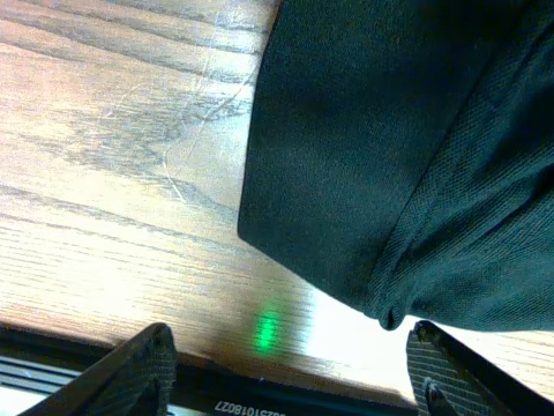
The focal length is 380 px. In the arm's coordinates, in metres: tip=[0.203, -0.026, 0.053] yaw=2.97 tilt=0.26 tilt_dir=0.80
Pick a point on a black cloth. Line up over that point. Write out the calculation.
Black cloth: pixel (451, 186)
Going straight down, the gripper lands at: (311, 206)
Error right in the picture: about 0.043 m
Error up in the picture: about 0.020 m
Picture right, in the arm's axes = (cos(yaw), sin(yaw)) = (cos(2.97), sin(2.97)) = (-0.985, 0.171)
Picture up, in the arm's axes = (-sin(yaw), cos(yaw)) = (-0.171, -0.985)
Move = error right * picture right + error up * picture up = 0.043 * (-0.985, 0.171) + 0.020 * (-0.171, -0.985) = (-0.046, -0.012) m
Goal = tip + move = (0.203, -0.026) + (-0.046, -0.012) = (0.157, -0.038) m
Length of the move = sqrt((-0.046)^2 + (-0.012)^2) = 0.048 m
Already lined up (within 0.02 m)? 0.048 >= 0.02, so no
